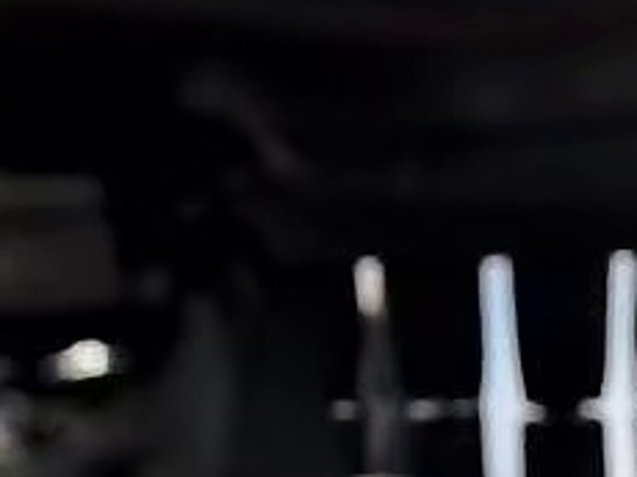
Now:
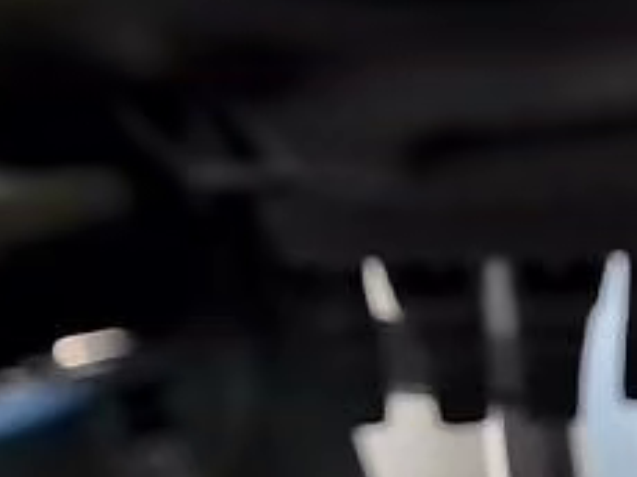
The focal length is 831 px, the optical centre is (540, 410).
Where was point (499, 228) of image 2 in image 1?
on the gripper
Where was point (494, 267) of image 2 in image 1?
on the gripper
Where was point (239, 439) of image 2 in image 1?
on the gripper
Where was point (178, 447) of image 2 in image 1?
on the gripper
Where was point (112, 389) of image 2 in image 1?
on the gripper
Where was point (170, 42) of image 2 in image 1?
on the gripper
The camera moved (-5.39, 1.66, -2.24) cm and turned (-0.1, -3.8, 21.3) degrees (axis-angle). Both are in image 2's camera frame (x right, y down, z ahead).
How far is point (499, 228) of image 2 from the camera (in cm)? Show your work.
Match in image 1: it moves with the camera, so can't triangulate
Estimated depth ≈ 6.3 cm
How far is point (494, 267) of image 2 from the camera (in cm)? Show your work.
Match in image 1: it moves with the camera, so can't triangulate
Estimated depth ≈ 10.9 cm
